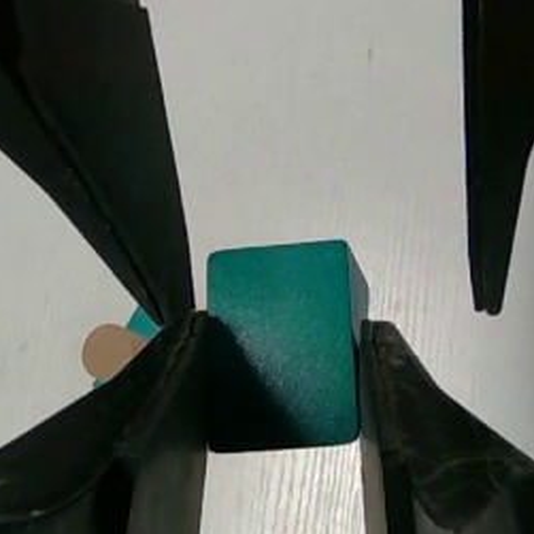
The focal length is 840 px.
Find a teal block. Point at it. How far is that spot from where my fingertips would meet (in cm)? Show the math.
Where the fingertips would meet: pixel (287, 338), depth ≈ 14.9 cm
Teal block: pixel (288, 305), depth ≈ 14.7 cm
Forward = object depth - fingertip depth = 14.7 - 14.9 = -0.2 cm
Right of the fingertips ≈ 0.0 cm
Down from the fingertips ≈ -0.6 cm
Distance = √(forward² + right² + down²) = √((-0.2)² + 0.0² + (-0.6)²) = 0.6 cm
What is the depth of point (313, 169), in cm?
44.7
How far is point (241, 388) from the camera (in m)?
0.143
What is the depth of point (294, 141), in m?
0.455
